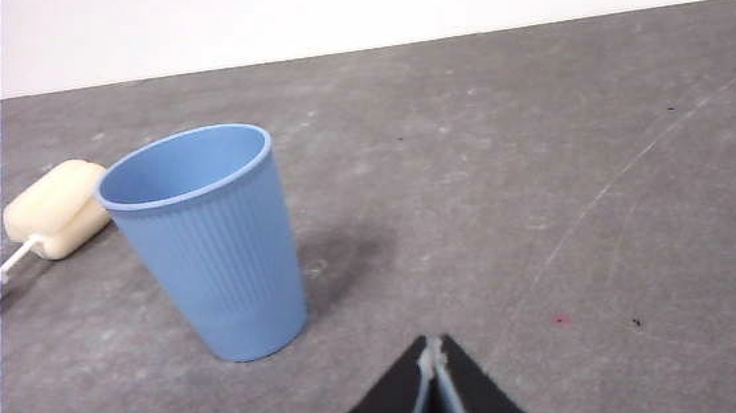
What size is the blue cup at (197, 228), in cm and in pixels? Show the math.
Real span: about 12.1 cm
Edge pixels: (176, 134), (227, 359)
Span in pixels = sqrt((227 - 176)^2 + (359 - 134)^2) = 231 px
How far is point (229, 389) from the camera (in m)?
0.305
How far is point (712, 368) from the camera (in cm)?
26.1
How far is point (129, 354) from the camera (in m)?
0.343
